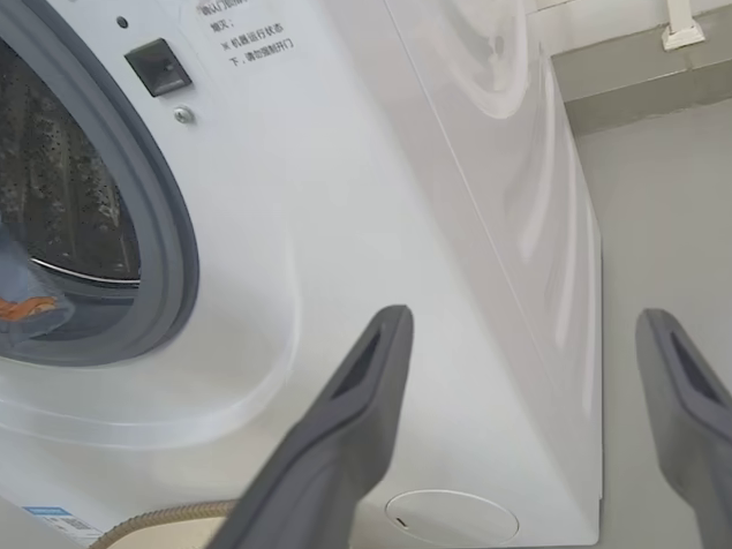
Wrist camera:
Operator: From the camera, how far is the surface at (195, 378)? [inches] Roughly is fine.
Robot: 17
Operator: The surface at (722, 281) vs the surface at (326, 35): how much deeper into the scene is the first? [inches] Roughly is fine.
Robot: 14
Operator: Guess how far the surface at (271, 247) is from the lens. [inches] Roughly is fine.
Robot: 13
